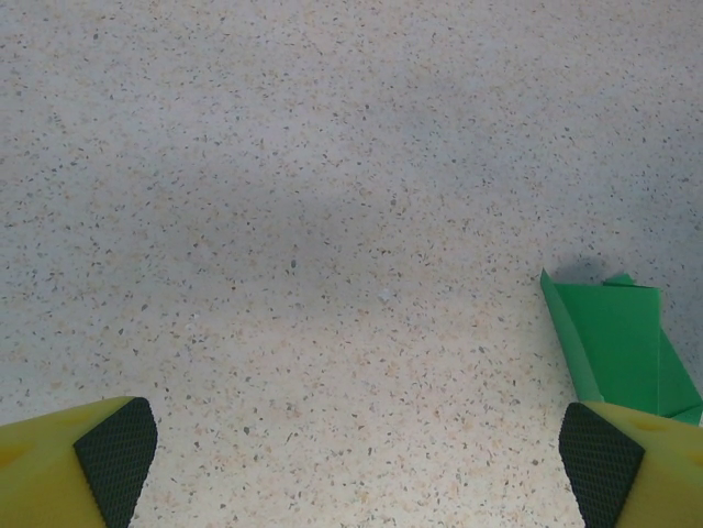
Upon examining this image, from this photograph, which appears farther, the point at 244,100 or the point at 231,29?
the point at 231,29

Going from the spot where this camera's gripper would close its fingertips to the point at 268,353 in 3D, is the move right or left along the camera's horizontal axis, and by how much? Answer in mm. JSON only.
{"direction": "left", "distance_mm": 52}

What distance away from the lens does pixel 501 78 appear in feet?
1.196

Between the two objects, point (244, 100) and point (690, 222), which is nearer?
point (244, 100)

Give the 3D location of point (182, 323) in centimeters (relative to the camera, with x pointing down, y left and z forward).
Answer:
(3.7, 10.3, 26.1)

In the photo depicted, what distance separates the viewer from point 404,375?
0.885 ft

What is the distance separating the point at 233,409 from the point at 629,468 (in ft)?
0.719

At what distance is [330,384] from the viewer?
0.262 metres

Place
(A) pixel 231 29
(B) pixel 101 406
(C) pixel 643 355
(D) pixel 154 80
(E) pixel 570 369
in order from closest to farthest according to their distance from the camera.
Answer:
(B) pixel 101 406 < (C) pixel 643 355 < (E) pixel 570 369 < (D) pixel 154 80 < (A) pixel 231 29

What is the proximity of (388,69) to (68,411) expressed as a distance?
0.338 metres

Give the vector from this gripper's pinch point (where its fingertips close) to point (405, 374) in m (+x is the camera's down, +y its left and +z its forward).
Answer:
(0.036, -0.033, 0.177)

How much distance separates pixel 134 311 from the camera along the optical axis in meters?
0.259

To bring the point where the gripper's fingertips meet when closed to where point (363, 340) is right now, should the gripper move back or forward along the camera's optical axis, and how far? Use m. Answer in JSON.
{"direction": "forward", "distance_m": 0.180}

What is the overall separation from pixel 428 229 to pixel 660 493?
25.0cm

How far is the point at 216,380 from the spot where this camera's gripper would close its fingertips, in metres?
0.183

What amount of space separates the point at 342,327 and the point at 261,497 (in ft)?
0.350

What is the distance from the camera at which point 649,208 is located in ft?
1.118

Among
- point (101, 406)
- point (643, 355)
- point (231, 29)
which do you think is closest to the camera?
point (101, 406)

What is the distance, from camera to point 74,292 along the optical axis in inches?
10.17

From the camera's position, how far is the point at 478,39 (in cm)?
37.6

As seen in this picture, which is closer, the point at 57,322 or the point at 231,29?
the point at 57,322

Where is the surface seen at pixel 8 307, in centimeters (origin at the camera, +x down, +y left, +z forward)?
(2.6, 20.3, 25.0)

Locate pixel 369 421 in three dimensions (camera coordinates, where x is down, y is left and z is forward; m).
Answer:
(0.095, -0.011, 0.258)

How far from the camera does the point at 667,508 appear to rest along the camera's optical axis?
6.2 cm

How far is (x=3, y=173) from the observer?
0.276m

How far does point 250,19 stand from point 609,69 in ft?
1.055

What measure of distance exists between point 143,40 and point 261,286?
0.219m
